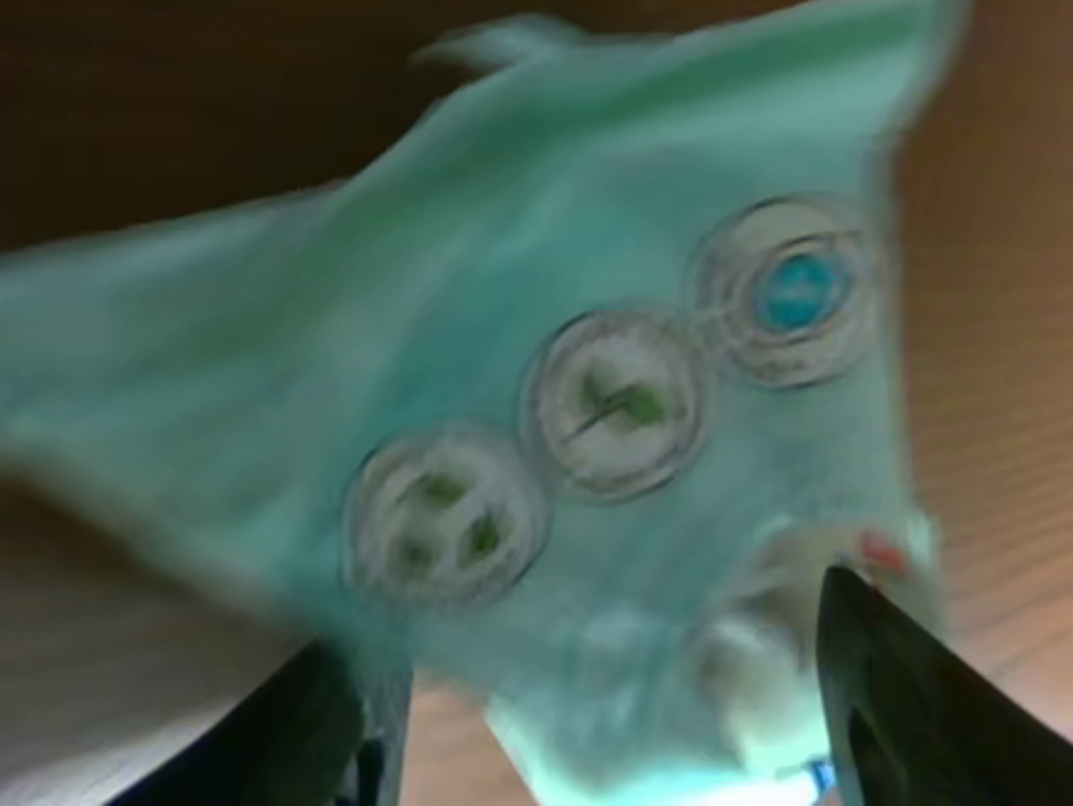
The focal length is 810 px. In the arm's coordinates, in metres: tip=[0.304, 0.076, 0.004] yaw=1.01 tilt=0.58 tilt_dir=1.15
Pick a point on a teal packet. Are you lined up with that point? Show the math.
Teal packet: pixel (201, 370)
Going straight down, the gripper lands at: (523, 583)
Gap right in the picture ≈ -0.034 m
Gap up in the picture ≈ 0.039 m
Picture right, in the arm's axes = (cos(yaw), sin(yaw)) = (cos(1.01), sin(1.01)) = (0.532, 0.847)
Picture up, in the arm's axes = (-sin(yaw), cos(yaw)) = (-0.847, 0.532)
Move = gap right · picture right + gap up · picture up = -0.034 · (0.532, 0.847) + 0.039 · (-0.847, 0.532) = (-0.051, -0.008) m
New position = tip + move = (0.304, 0.076) + (-0.051, -0.008) = (0.253, 0.068) m
Length of the move = √((-0.051)² + (-0.008)²) = 0.052 m
Lined up (within 0.02 m)? 0.052 ≥ 0.02, so no
